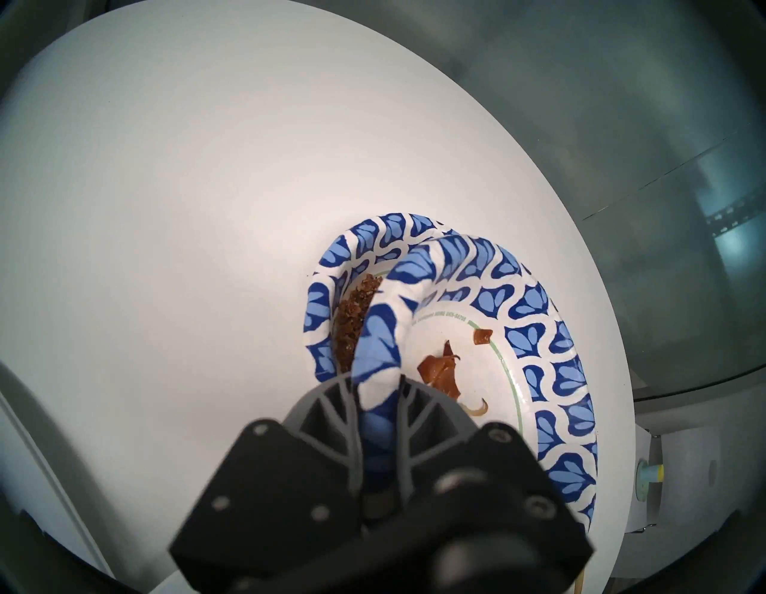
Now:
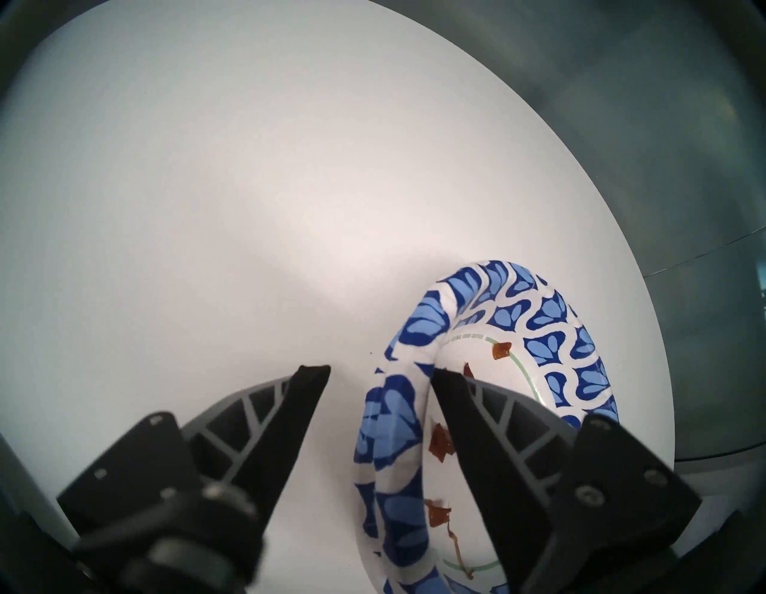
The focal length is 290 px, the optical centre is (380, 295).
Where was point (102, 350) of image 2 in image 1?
[96, 289]
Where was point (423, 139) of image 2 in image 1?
[340, 113]
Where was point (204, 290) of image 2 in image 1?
[169, 239]
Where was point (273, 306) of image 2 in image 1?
[223, 246]
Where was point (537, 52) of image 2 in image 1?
[450, 26]
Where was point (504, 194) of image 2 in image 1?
[417, 152]
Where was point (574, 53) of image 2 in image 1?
[484, 23]
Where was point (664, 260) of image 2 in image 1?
[597, 202]
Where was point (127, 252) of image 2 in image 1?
[109, 219]
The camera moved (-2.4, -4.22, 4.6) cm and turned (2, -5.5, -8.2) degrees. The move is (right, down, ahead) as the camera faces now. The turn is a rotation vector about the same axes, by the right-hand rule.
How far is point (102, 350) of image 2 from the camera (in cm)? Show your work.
In image 1: (96, 289)
Lens distortion: too large to triangulate
Depth by eye: about 10.1 cm
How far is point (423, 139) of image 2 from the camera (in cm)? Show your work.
In image 1: (340, 113)
Lens distortion: too large to triangulate
Depth by eye: about 23.5 cm
